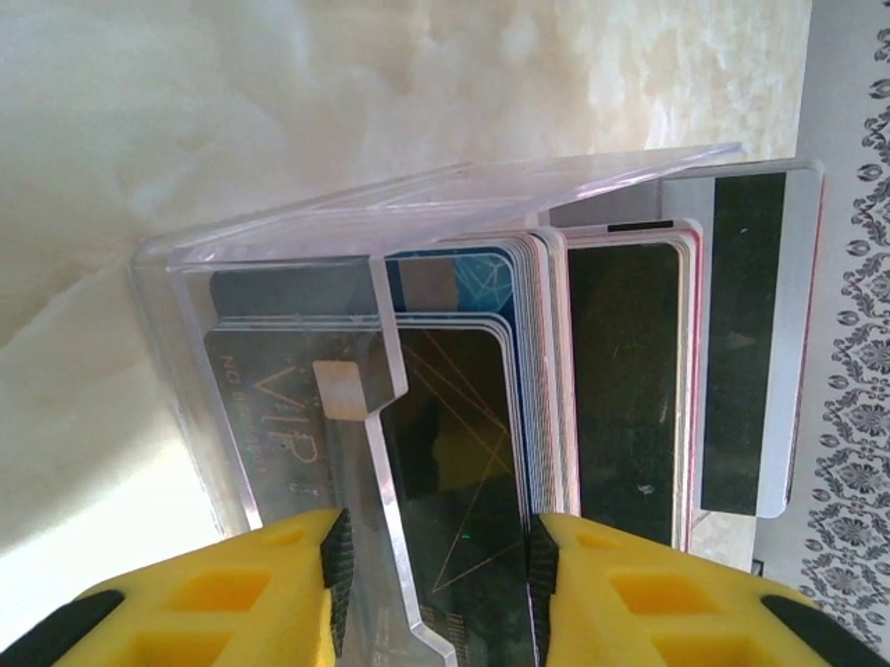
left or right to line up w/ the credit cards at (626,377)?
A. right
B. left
A

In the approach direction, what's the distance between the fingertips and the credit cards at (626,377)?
1.9 cm

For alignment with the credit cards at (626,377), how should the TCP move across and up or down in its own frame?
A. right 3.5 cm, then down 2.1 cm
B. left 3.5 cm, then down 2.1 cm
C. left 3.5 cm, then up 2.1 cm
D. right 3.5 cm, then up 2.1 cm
D

